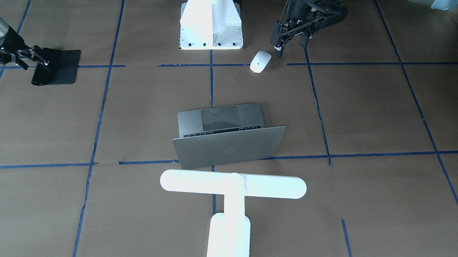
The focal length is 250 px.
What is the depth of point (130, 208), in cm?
75.7
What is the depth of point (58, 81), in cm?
93.5
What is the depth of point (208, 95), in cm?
93.7
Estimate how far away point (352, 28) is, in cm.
112.0
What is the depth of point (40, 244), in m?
0.71
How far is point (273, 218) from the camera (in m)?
0.76
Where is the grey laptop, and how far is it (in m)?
(210, 137), 0.648 m
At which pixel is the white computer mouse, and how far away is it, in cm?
(260, 60), 98.6 cm
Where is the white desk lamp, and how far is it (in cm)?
(229, 233), 42.3 cm
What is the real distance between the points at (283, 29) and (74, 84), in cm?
79.2
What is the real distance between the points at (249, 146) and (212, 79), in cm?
37.3
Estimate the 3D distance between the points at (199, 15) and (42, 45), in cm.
65.1
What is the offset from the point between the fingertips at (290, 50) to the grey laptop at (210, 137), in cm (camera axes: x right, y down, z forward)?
-22.3, 24.4, -5.3
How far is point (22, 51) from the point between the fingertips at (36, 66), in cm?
9.5
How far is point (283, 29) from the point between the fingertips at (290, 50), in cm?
11.6
